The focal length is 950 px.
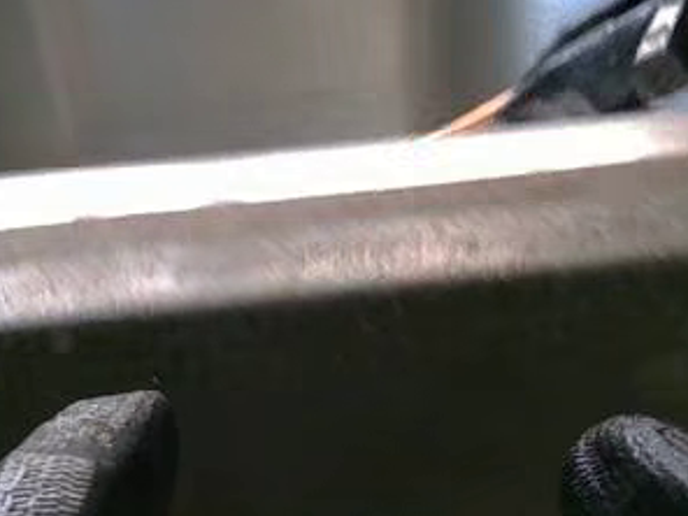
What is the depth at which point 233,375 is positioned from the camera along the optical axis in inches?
5.86

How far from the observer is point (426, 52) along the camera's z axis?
605mm

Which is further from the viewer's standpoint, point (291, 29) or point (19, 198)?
point (291, 29)

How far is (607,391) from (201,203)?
0.077 metres

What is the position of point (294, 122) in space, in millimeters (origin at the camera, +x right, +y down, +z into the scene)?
(-33, -88, 632)

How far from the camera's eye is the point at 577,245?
148 millimetres

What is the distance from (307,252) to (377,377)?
0.91 inches

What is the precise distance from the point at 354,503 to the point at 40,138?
479 millimetres

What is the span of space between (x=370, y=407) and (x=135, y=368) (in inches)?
1.51

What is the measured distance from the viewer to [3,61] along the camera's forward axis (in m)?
0.566

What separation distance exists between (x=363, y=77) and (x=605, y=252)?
1.601 ft

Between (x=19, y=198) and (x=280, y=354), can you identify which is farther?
(x=19, y=198)

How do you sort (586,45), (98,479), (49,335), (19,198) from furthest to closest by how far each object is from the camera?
(586,45)
(19,198)
(49,335)
(98,479)

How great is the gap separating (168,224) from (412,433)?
5.5 centimetres

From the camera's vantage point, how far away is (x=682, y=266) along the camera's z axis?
0.148m

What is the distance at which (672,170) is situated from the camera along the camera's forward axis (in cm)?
17.0

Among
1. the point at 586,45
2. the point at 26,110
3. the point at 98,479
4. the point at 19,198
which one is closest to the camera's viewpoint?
the point at 98,479

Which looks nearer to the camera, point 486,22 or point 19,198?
point 19,198

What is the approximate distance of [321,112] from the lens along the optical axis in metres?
0.630

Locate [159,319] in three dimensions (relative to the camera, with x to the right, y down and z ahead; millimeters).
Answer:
(-28, 9, 143)

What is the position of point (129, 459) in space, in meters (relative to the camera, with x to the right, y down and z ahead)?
(-0.019, 0.018, 0.082)

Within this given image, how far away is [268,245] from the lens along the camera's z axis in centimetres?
15.4

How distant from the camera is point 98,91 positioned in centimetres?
60.2
